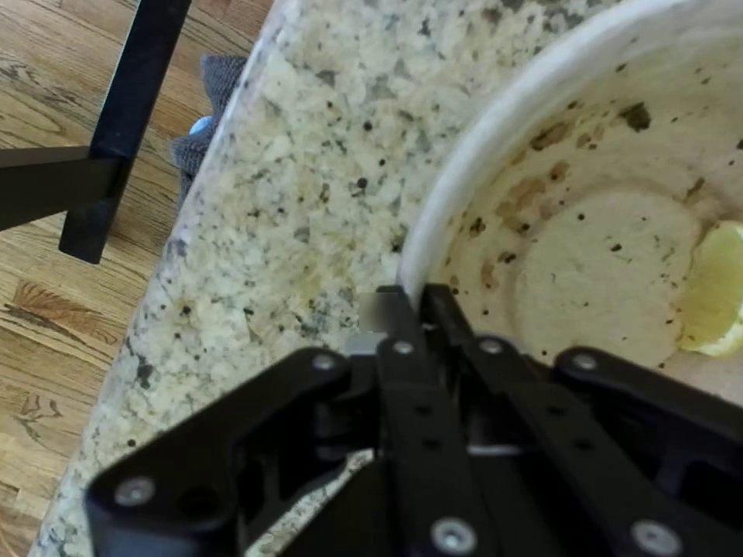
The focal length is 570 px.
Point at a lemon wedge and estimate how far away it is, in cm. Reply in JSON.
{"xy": [727, 288], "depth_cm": 20.6}
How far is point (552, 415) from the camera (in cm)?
9.6
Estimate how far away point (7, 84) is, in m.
1.109
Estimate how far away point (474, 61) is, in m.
0.221
